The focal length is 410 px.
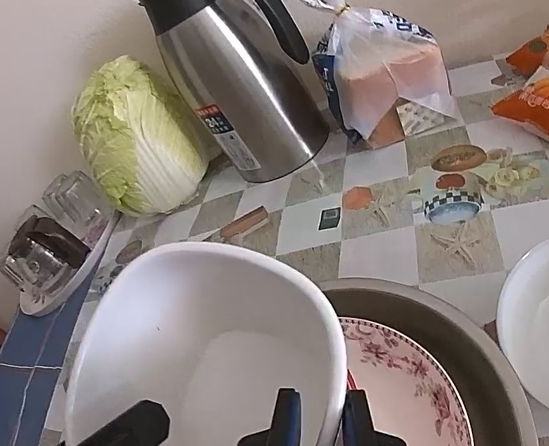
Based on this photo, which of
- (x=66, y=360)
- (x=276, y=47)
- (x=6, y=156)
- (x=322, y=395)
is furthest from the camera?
(x=6, y=156)

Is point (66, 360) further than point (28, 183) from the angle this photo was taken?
No

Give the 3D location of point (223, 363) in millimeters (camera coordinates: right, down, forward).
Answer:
(-23, 60, 168)

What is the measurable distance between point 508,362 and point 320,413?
10.5 centimetres

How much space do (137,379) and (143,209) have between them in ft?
1.281

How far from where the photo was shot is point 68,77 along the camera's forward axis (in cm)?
57.7

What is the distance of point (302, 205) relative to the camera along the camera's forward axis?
416 millimetres

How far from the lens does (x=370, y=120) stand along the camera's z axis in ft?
1.255

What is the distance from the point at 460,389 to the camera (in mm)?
169

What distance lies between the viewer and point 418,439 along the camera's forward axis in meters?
0.181

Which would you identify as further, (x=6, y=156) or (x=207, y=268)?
(x=6, y=156)

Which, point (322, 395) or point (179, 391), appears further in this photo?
point (179, 391)

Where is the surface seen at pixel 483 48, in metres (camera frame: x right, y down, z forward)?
(0.259, -0.240, 0.447)

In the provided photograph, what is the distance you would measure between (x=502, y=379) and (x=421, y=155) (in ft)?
0.869

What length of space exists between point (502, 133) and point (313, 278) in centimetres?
23.2

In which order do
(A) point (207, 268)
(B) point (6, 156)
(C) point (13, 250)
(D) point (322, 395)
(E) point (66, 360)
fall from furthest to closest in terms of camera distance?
1. (B) point (6, 156)
2. (C) point (13, 250)
3. (E) point (66, 360)
4. (A) point (207, 268)
5. (D) point (322, 395)

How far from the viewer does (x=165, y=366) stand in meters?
0.167

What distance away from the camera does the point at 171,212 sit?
55.8cm

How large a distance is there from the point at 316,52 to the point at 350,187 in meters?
0.156

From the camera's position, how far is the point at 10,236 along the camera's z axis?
0.905 meters

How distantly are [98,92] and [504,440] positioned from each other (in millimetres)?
494

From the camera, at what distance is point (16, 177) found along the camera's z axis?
0.749 m

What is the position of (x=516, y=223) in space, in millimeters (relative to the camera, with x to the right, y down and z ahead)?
(186, -6, 278)
